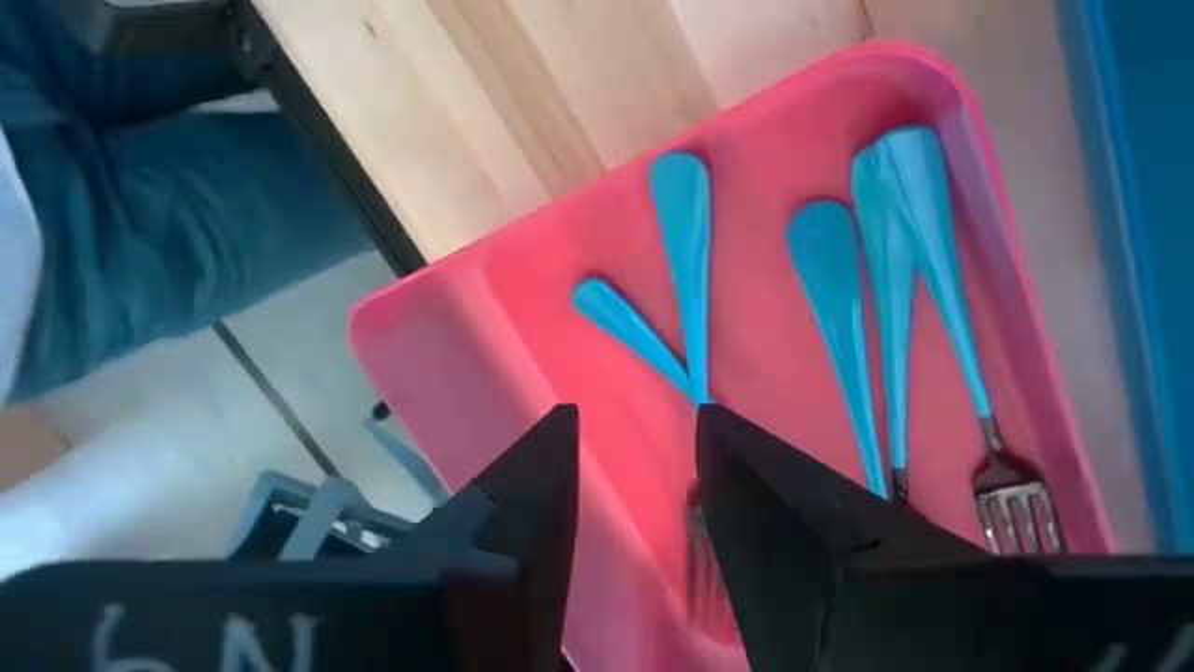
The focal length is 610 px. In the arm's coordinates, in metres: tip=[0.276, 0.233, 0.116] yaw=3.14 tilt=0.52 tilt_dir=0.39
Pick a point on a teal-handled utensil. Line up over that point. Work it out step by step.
Teal-handled utensil: pixel (823, 241)
Going straight down, the gripper lands at: (792, 232)
Offset right in the image: about 0.009 m
Offset up in the image: about -0.002 m
Image right, in the arm's axes = (cos(yaw), sin(yaw)) = (cos(3.14), sin(3.14)) = (-1.000, 0.002)
Image up, in the arm's axes = (-sin(yaw), cos(yaw)) = (-0.002, -1.000)
Move = offset right * image right + offset up * image up = 0.009 * (-1.000, 0.002) + (-0.002) * (-0.002, -1.000) = (-0.009, 0.002) m
Goal = tip + move = (0.276, 0.233) + (-0.009, 0.002) = (0.267, 0.235) m
Distance to move = sqrt((-0.009)^2 + 0.002^2) = 0.009 m
Lined up before moving (within 0.02 m)? 0.009 < 0.02, so yes
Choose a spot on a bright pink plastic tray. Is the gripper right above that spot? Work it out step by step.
Bright pink plastic tray: pixel (478, 351)
Going straight down, the gripper lands at: (792, 232)
Offset right in the image: about -0.116 m
Offset up in the image: about -0.069 m
Image right, in the arm's axes = (cos(yaw), sin(yaw)) = (cos(3.14), sin(3.14)) = (-1.000, 0.002)
Image up, in the arm's axes = (-sin(yaw), cos(yaw)) = (-0.002, -1.000)
Move = offset right * image right + offset up * image up = -0.116 * (-1.000, 0.002) + (-0.069) * (-0.002, -1.000) = (0.116, 0.069) m
Goal = tip + move = (0.276, 0.233) + (0.116, 0.069) = (0.392, 0.302) m
Distance to move = sqrt(0.116^2 + 0.069^2) = 0.135 m
Lined up (within 0.02 m)? 0.135 >= 0.02, so no
